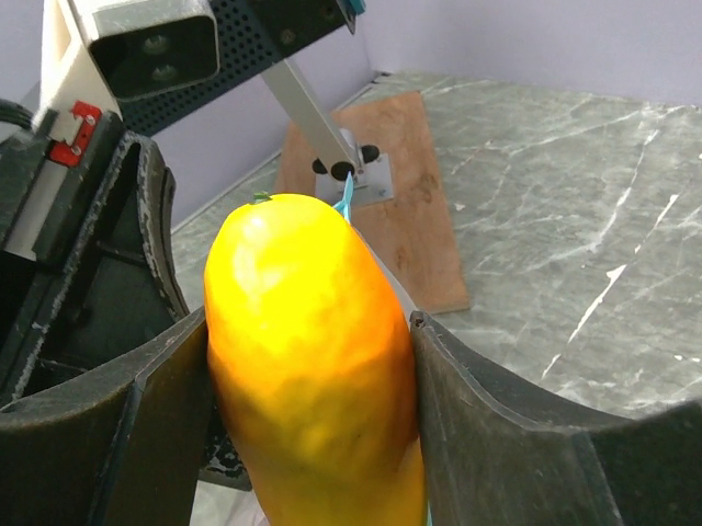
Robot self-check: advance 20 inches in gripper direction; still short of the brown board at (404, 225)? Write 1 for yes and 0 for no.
0
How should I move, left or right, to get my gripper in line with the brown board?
Right.
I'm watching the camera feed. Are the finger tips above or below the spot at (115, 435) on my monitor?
Above.
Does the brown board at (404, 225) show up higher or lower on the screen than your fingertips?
Higher.
